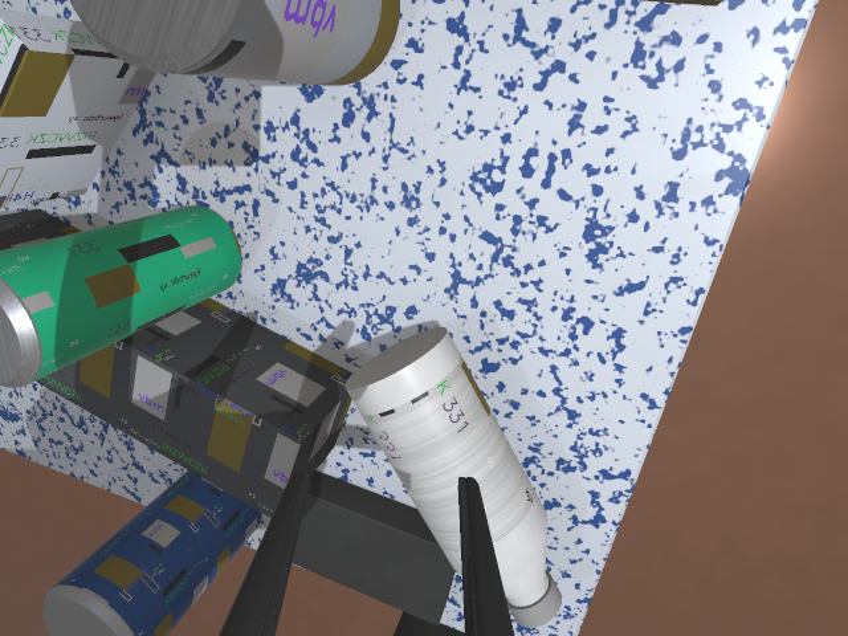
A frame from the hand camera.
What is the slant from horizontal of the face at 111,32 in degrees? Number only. 0
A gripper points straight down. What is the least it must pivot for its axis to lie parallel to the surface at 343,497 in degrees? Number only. 0
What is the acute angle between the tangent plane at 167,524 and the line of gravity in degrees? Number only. 0
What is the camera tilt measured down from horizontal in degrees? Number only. 62
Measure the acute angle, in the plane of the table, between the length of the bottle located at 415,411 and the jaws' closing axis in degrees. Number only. 59
